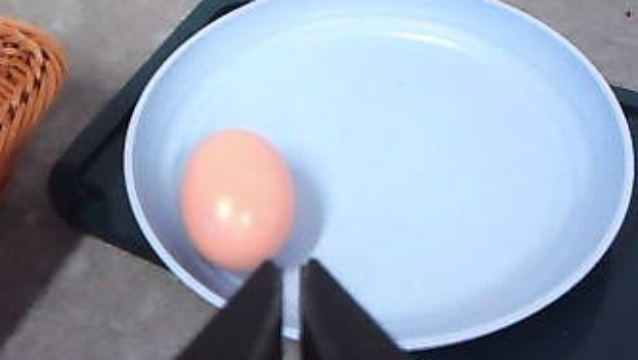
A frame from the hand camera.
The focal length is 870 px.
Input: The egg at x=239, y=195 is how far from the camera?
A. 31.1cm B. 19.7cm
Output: A. 31.1cm
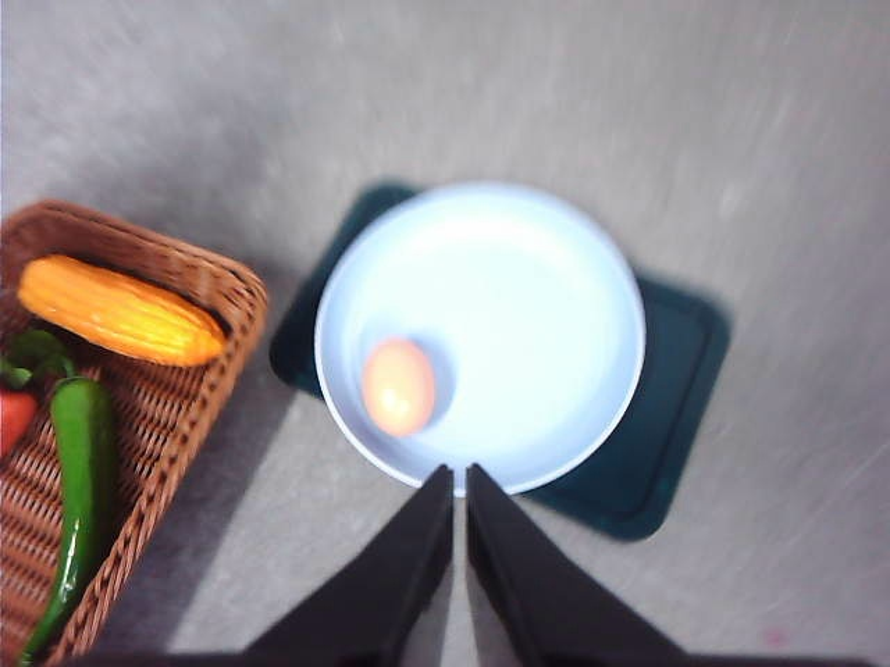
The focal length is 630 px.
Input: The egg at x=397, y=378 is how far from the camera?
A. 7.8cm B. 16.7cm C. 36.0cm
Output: C. 36.0cm
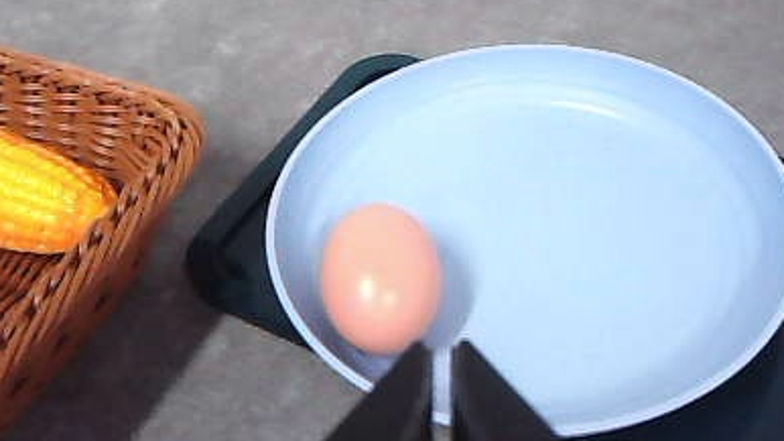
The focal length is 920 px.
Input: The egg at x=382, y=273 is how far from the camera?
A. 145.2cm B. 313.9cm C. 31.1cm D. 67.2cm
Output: C. 31.1cm
